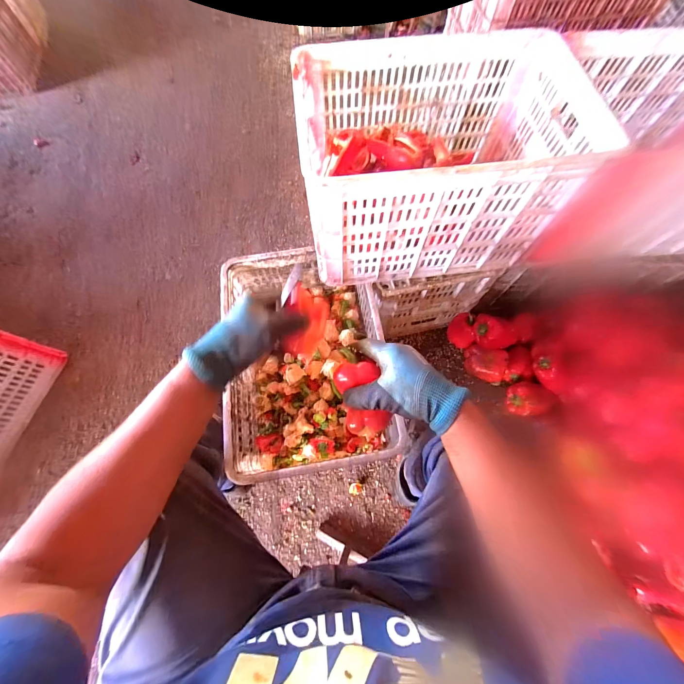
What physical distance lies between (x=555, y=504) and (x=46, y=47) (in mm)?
2678

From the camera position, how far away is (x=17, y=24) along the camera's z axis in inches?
53.46

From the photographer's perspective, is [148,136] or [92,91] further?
[92,91]

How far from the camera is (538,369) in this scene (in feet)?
2.63

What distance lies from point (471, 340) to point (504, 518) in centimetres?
64.8

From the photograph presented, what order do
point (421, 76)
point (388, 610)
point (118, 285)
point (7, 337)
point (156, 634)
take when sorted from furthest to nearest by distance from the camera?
point (118, 285)
point (7, 337)
point (421, 76)
point (156, 634)
point (388, 610)

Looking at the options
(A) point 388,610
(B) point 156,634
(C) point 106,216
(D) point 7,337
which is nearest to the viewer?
(A) point 388,610

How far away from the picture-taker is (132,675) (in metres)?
0.31

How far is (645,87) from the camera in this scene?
676 mm

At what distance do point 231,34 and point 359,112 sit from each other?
1.59 metres

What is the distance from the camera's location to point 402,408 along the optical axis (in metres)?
0.33

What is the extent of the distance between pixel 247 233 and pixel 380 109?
625 millimetres

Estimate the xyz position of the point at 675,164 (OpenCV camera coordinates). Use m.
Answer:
(0.798, -0.425, 0.703)

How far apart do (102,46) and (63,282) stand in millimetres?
1552

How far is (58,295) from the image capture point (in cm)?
99.4

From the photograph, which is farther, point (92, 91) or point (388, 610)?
point (92, 91)

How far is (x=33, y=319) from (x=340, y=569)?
1.22 metres

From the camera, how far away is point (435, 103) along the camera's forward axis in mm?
659

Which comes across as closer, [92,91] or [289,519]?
[289,519]

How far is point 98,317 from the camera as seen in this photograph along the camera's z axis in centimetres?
97.5

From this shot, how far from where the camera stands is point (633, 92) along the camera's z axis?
0.69 meters

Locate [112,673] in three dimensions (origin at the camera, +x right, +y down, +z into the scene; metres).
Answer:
(-0.241, 0.347, 0.308)

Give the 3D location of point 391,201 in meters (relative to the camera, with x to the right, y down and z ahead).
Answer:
(0.082, -0.230, 0.482)
